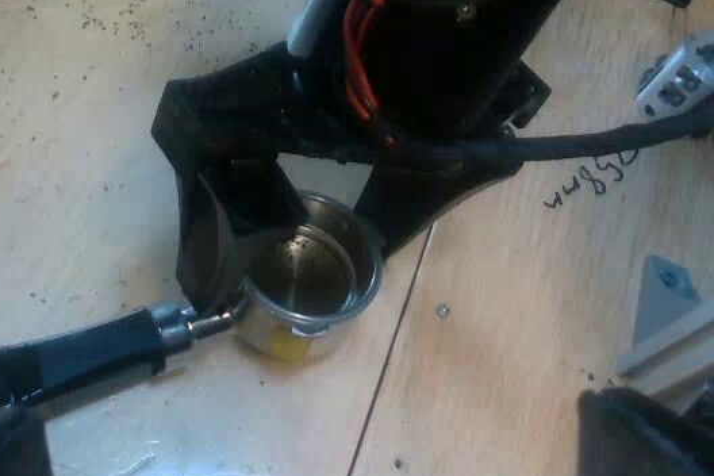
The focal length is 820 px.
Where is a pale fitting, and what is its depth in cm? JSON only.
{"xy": [680, 77], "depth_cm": 40.2}
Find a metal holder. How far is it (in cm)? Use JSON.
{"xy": [308, 276], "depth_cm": 32.4}
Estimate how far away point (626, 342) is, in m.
0.365
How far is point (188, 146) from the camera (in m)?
0.233
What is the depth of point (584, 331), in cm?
36.3
